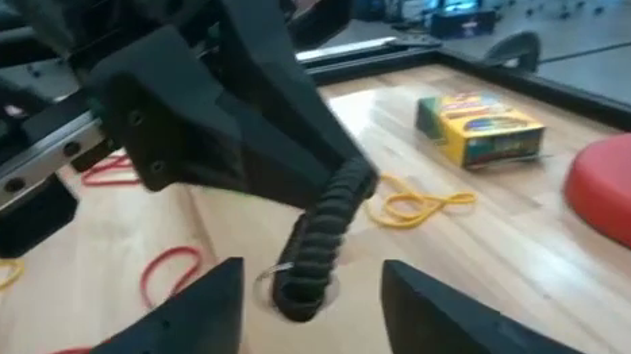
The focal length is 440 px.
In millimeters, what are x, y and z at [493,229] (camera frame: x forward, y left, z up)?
(305, -120, -36)

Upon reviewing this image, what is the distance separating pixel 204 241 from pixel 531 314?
208 millimetres

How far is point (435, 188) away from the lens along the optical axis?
1.159 ft

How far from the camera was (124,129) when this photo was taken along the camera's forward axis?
13.0 cm

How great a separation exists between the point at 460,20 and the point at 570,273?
3.943 meters

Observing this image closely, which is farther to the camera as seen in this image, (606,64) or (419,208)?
(606,64)

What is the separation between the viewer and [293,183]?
5.00 inches

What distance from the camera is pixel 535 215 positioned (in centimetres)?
31.7

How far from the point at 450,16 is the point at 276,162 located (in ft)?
13.297

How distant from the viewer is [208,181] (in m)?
0.152

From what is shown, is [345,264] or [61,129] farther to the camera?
[345,264]

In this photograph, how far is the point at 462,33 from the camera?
386.6 centimetres

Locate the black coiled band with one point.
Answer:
(315, 247)

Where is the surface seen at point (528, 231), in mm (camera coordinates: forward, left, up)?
(302, -142, -37)

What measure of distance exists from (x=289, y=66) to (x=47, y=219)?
0.101 metres

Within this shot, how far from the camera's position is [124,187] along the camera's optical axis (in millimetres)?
378

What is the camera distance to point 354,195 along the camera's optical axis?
0.112 m

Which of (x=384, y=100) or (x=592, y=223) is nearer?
(x=592, y=223)
